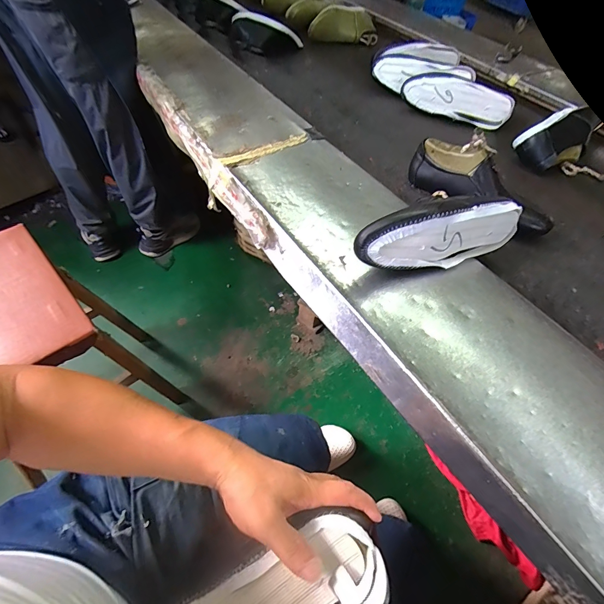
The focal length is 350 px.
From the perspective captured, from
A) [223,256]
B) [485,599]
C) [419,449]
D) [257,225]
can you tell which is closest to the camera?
[257,225]

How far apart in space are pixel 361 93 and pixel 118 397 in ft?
3.144

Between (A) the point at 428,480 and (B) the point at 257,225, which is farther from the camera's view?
(A) the point at 428,480

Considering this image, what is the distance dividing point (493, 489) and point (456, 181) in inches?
19.88

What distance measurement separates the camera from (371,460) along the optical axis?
100.8cm

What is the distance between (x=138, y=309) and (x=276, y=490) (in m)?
1.121

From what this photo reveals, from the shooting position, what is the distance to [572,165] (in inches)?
30.30

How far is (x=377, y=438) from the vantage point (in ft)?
3.396

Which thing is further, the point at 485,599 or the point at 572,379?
the point at 485,599

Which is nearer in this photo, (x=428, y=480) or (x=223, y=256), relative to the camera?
(x=428, y=480)

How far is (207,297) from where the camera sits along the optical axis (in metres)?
1.337

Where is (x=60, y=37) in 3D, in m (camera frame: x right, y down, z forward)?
(-0.554, -0.607, 0.800)

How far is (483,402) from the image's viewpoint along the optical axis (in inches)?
15.51

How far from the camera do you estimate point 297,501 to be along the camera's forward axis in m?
0.310

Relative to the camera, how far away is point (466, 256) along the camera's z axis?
0.509 metres

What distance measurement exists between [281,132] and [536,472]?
71.6 cm

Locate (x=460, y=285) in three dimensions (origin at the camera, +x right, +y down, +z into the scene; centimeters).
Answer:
(22.2, -2.3, 49.0)

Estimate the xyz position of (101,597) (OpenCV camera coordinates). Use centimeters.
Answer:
(-17.9, 26.4, 31.1)

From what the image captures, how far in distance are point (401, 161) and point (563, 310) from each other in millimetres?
440

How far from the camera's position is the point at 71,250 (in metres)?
1.484

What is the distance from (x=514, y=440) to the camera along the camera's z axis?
36.9 centimetres

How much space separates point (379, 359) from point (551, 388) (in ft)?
0.651

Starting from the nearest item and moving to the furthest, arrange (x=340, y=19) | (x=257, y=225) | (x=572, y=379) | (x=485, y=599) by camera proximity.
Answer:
1. (x=572, y=379)
2. (x=257, y=225)
3. (x=485, y=599)
4. (x=340, y=19)
